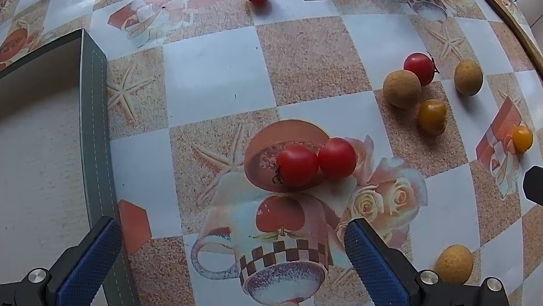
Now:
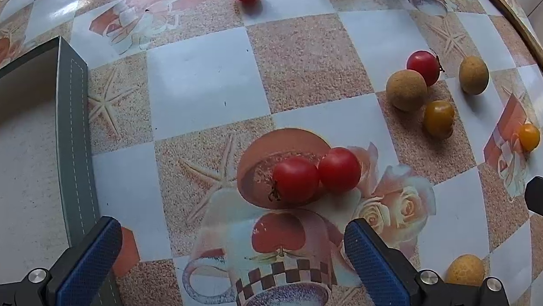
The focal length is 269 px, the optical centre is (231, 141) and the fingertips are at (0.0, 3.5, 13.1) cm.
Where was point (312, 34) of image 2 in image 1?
[317, 35]
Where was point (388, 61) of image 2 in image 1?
[387, 62]
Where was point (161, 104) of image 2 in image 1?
[176, 94]
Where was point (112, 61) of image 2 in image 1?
[130, 54]
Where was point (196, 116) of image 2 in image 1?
[208, 106]
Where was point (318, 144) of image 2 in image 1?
[319, 135]
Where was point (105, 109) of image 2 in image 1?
[123, 97]
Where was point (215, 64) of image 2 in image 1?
[226, 60]
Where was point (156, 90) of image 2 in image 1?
[172, 82]
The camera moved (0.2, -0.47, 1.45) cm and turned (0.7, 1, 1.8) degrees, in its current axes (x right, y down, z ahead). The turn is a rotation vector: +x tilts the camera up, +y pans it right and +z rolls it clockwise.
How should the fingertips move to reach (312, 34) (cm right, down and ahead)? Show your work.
Same point in image 1: (317, 35)
Lens distortion: too large to triangulate
Depth ~ 15.6 cm
Right of the camera ~ 5.2 cm
Down from the camera ~ -6.9 cm
Offset = (right, down, depth) - fingertips = (5.2, -6.9, 15.6) - (0.0, 3.5, 13.1) = (5.2, -10.4, 2.5) cm
Is that point where the fingertips would close? no
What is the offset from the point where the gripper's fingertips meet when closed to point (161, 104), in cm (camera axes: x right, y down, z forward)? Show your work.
Same point in image 1: (176, 94)
Lens distortion: small
Corrected for the turn = (176, 94) rotated by (-0.7, -1, -1.8) degrees = (170, 99)
Disparity in x = 170 - 161 = 9 px, too small to triangulate
Depth ~ 15.1 cm
Right of the camera ~ -4.1 cm
Down from the camera ~ -2.2 cm
Offset = (right, down, depth) - fingertips = (-4.1, -2.2, 15.1) - (0.0, 3.5, 13.1) = (-4.1, -5.7, 2.0) cm
Is that point where the fingertips would close? no
